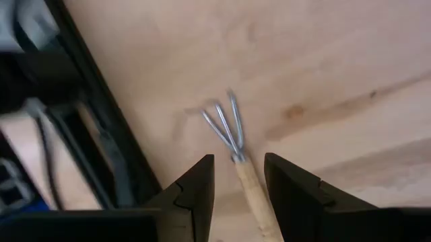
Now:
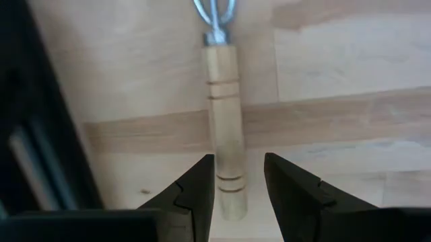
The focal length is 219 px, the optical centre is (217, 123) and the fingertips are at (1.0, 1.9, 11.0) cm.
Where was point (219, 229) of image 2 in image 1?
out of view
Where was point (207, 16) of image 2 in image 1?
[229, 143]
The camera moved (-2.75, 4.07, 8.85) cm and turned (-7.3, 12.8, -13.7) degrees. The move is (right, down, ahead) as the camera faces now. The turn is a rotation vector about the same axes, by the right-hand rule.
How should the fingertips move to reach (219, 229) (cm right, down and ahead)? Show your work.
Match in image 1: out of view, so can't triangulate
Estimated depth: about 15.0 cm
Right of the camera = (x - centre x) * depth / focal length = (219 - 217) * 15.0 / 219 = 0.1 cm
Down from the camera = (y - centre y) * depth / focal length = (229 - 123) * 15.0 / 219 = 7.3 cm
From the fingertips = (right, down, depth) - fingertips = (0.1, 7.3, 15.0) - (1.0, 1.9, 11.0) = (-0.9, 5.4, 4.0) cm
Between the fingers? no
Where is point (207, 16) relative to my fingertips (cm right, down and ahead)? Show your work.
Match in image 1: (229, 143)
Lens distortion: small
With the camera's turn undone = (229, 143) rotated by (7.3, -12.8, 13.7) degrees = (178, 112)
Disparity in y = 112 - 16 = 96 px
Pixels from centre = 112 - 123 = -11 px
Depth = (focal length * move down - pixels from centre * move ahead) / disparity = (219 * 4.07 - (-11) * 8.85) / 96 = (891.33 - (-97.35)) / 96 = 988.68 / 96 = 10.3 cm
Right of the camera = (x - centre x) * depth / focal length = (207 - 217) * 10.3 / 219 = -0.5 cm
Down from the camera = (y - centre y) * depth / focal length = (16 - 123) * 10.3 / 219 = -5.0 cm
From the fingertips = (right, down, depth) - fingertips = (-0.5, -5.0, 10.3) - (1.0, 1.9, 11.0) = (-1.5, -6.9, -0.7) cm
Between the fingers? no
